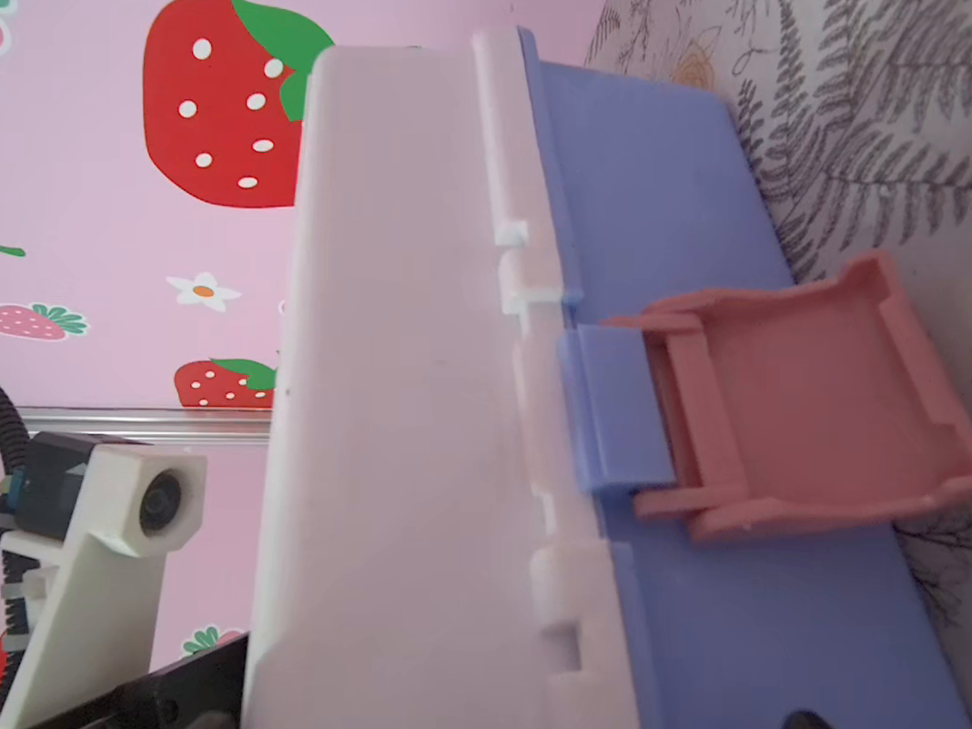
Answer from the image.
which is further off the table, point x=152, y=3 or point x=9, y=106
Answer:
Point x=9, y=106
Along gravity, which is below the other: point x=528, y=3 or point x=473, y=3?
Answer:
Point x=528, y=3
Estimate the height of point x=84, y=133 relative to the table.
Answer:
306 mm
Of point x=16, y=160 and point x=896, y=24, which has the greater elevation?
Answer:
Point x=16, y=160
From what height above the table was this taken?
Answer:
108 mm
